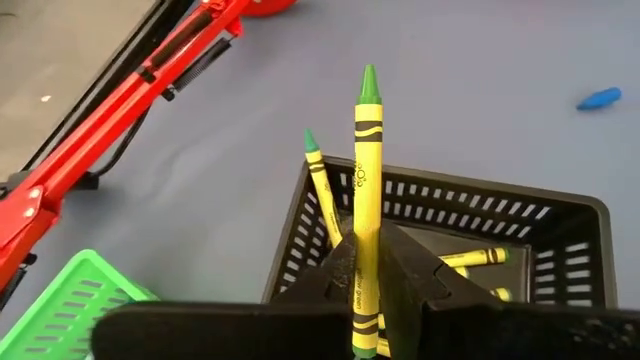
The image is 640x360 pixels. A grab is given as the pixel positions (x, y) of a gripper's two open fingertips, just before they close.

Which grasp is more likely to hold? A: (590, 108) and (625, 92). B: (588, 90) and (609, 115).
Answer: B

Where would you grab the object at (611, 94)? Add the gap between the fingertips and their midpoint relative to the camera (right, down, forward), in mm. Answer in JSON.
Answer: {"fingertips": [[586, 85], [607, 120]], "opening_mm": 31, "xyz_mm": [195, -58, 228]}

